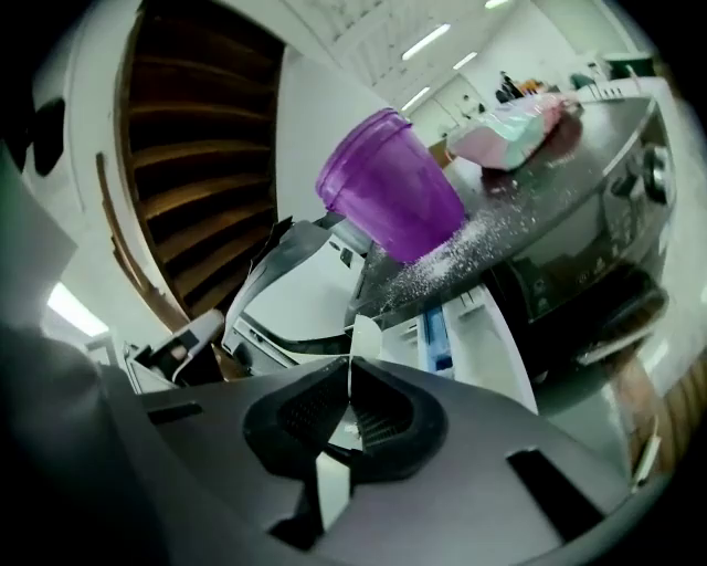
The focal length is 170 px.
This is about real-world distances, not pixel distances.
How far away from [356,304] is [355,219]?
13.2 centimetres

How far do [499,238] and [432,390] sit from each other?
13.9 cm

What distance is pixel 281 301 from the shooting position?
1.487 feet

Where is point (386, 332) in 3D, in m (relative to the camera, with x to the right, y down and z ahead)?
(0.051, 0.084, 0.244)

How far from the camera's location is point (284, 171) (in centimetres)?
135.9

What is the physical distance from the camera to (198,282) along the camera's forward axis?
36.67 inches

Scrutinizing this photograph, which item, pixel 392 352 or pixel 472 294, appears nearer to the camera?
pixel 472 294

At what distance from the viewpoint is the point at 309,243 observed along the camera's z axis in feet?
1.73

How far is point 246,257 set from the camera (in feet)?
5.02

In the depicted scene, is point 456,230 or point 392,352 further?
point 392,352

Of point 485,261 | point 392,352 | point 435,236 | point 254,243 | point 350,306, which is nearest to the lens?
point 485,261

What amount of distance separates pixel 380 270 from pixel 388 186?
0.502ft

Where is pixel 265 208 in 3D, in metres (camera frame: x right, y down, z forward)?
(-0.847, -0.669, 1.449)

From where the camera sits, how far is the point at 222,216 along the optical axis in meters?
1.06

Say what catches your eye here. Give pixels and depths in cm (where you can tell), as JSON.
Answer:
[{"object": "purple tub", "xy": [387, 187], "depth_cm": 16.9}, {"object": "pastel detergent bag", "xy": [515, 128]}, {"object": "white scoop", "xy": [361, 338]}]

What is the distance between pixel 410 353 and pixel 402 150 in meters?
0.27

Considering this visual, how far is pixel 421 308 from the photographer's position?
0.18 meters

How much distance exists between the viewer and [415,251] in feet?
0.69
